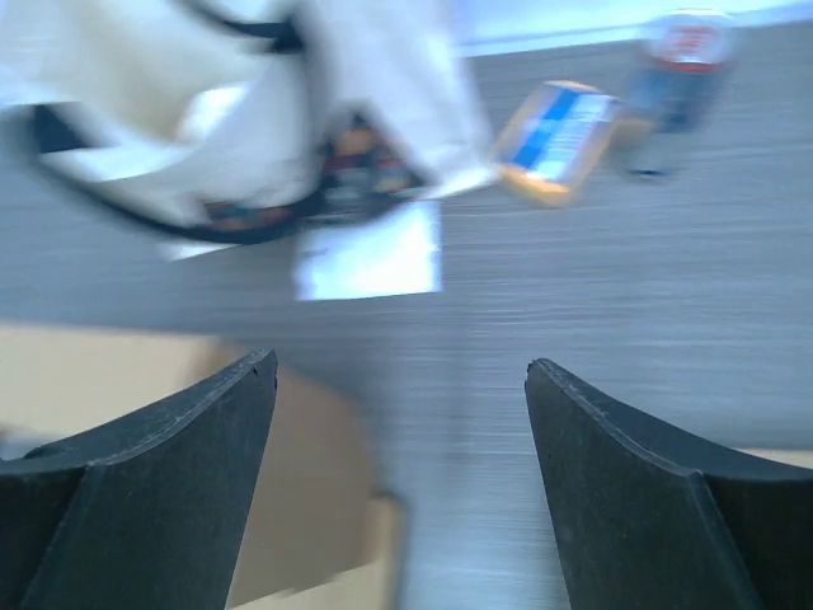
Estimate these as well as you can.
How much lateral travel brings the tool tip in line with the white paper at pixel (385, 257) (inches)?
0.8 in to the left

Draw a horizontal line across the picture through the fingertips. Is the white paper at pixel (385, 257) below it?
no

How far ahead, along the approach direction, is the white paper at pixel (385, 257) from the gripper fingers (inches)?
~9.9 in

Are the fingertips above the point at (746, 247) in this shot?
no

